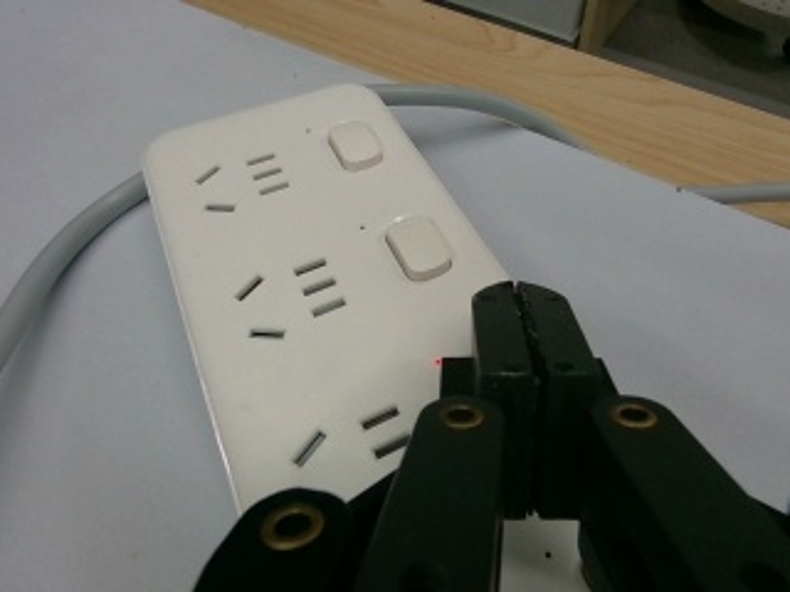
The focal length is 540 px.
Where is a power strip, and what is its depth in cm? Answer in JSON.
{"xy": [332, 262], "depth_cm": 12.6}
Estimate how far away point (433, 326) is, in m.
0.116
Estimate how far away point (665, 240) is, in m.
0.172
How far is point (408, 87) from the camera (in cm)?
18.1
